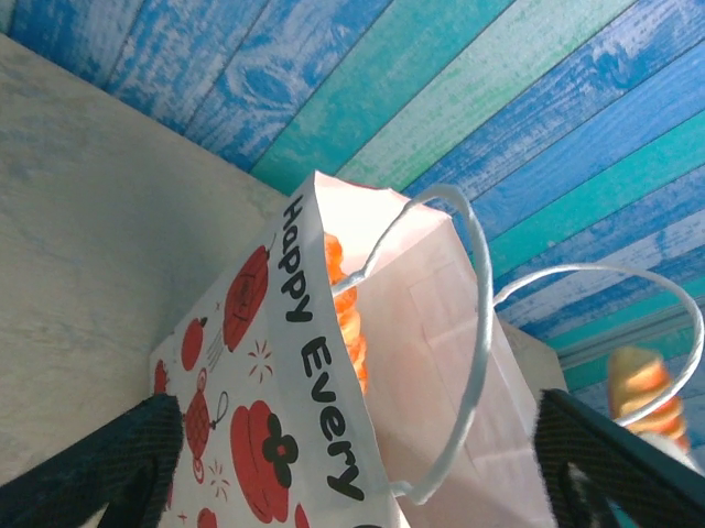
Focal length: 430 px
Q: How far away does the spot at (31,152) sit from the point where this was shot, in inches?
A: 15.3
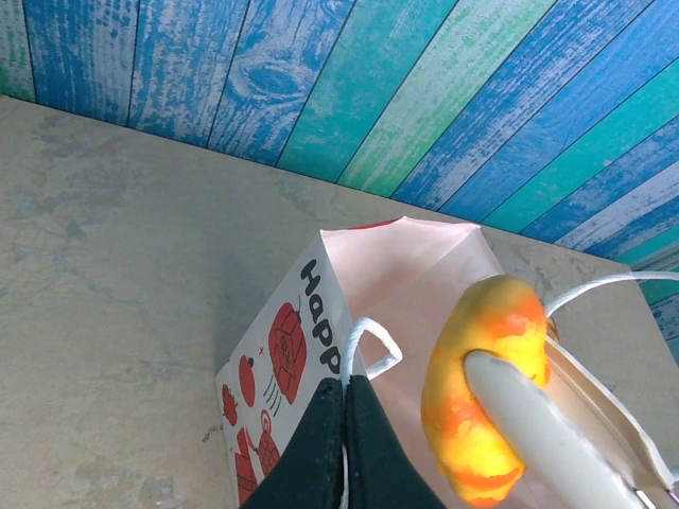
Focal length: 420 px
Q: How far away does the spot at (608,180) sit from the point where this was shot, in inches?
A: 26.4
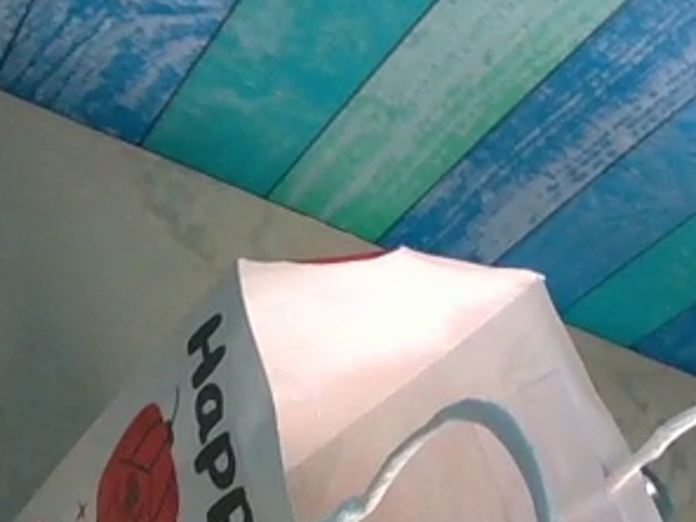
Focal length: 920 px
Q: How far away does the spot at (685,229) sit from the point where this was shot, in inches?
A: 27.7
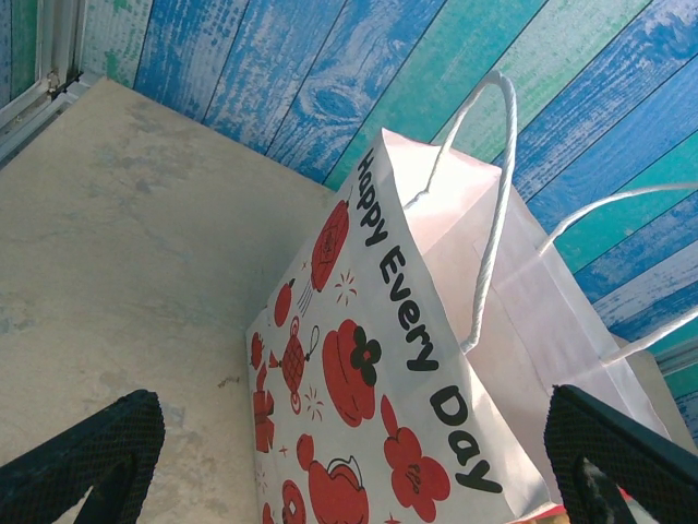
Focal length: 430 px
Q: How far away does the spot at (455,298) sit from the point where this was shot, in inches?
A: 13.3
